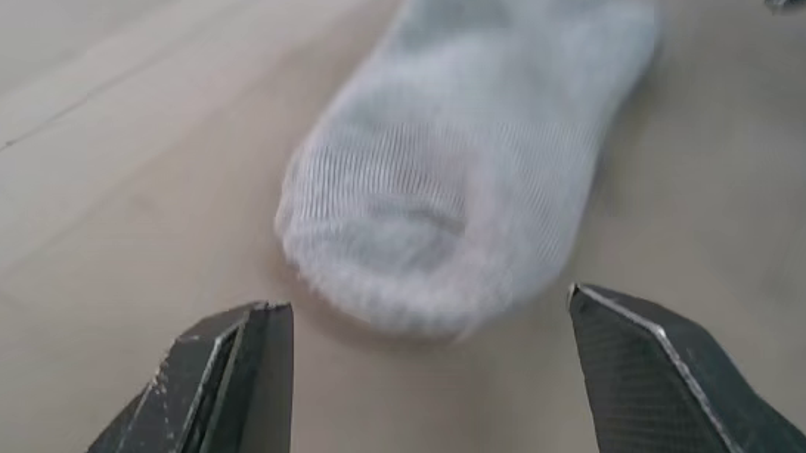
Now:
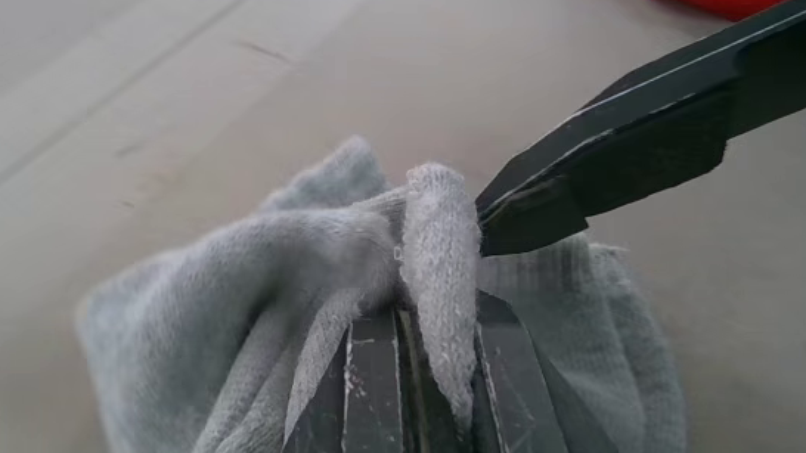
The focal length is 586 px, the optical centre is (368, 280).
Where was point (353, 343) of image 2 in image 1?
on the gripper
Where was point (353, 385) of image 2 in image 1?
on the gripper
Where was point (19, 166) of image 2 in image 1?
out of view
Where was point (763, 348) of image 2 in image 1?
[751, 38]
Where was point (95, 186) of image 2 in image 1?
out of view
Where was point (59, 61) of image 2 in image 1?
out of view
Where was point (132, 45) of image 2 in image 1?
out of view
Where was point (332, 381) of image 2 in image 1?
on the gripper
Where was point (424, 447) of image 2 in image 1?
on the gripper
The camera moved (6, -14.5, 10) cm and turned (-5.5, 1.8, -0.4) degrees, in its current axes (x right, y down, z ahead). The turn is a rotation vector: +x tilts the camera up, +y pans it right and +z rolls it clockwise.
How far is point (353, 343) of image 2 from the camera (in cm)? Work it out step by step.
In image 1: it moves with the camera, so can't triangulate
Depth: about 7.5 cm
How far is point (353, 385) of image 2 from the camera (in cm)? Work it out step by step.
In image 1: it moves with the camera, so can't triangulate
Depth: about 6.7 cm
